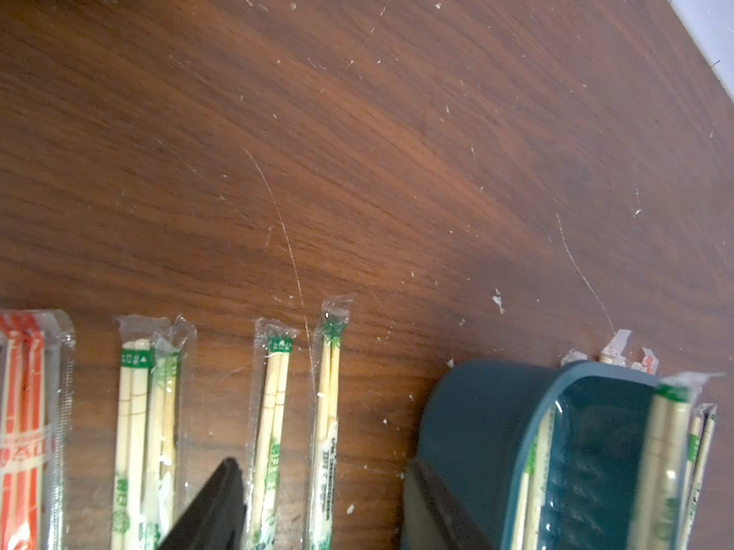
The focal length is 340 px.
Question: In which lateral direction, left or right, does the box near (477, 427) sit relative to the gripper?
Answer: Right

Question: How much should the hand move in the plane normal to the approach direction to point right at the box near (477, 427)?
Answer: Right by 0.069 m, then down by 0.038 m

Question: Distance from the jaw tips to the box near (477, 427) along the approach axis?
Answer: ~0.044 m

